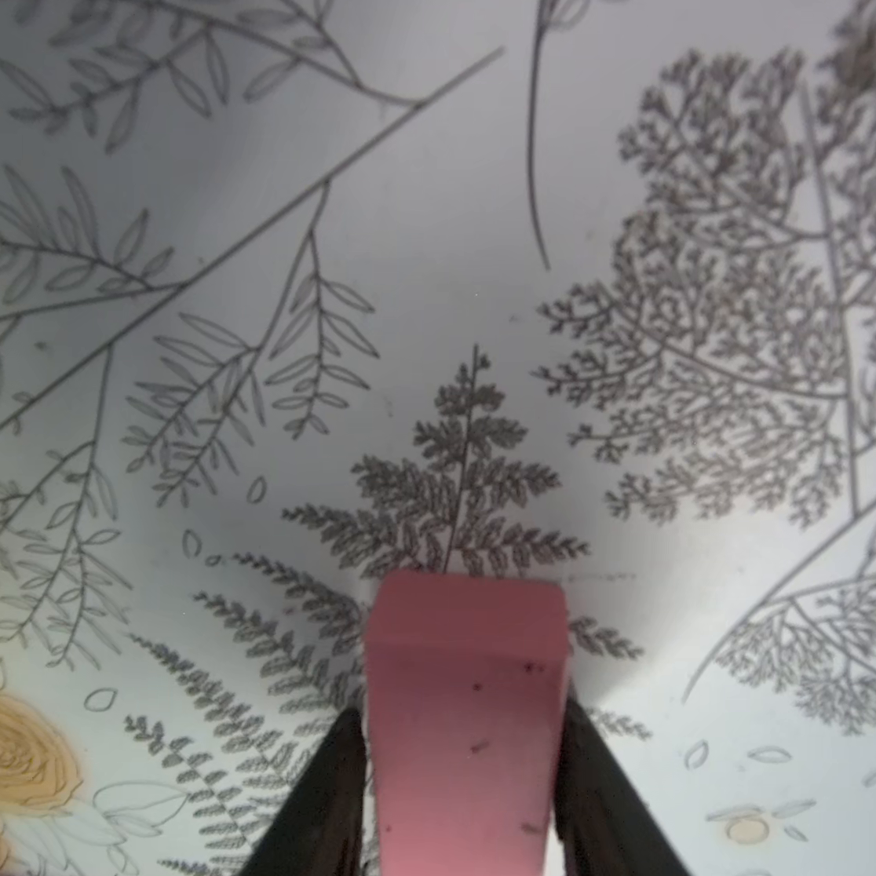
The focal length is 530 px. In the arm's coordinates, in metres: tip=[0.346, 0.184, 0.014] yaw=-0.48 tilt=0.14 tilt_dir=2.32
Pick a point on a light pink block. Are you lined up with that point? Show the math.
Light pink block: at (467, 643)
Where the gripper would land: (460, 735)
Error right in the image ≈ 0.001 m
Error up in the image ≈ 0.029 m
Image right, in the arm's axes = (cos(yaw), sin(yaw)) = (cos(-0.48), sin(-0.48)) = (0.887, -0.462)
Image up, in the arm's axes = (-sin(yaw), cos(yaw)) = (0.462, 0.887)
Move = error right · image right + error up · image up = 0.001 · (0.887, -0.462) + 0.029 · (0.462, 0.887) = (0.014, 0.025) m
Goal = tip + move = (0.346, 0.184) + (0.014, 0.025) = (0.360, 0.209) m
Length of the move = √(0.014² + 0.025²) = 0.029 m
Lined up (within 0.02 m)? 0.029 ≥ 0.02, so no
